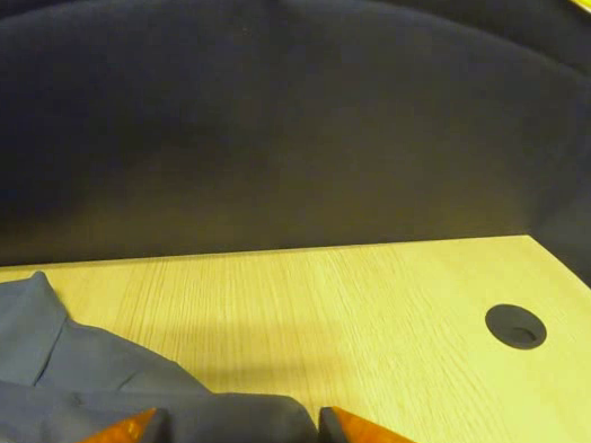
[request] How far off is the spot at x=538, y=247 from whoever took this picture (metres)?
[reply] 0.349
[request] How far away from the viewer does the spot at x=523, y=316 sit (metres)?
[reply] 0.245
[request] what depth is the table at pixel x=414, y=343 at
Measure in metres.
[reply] 0.218
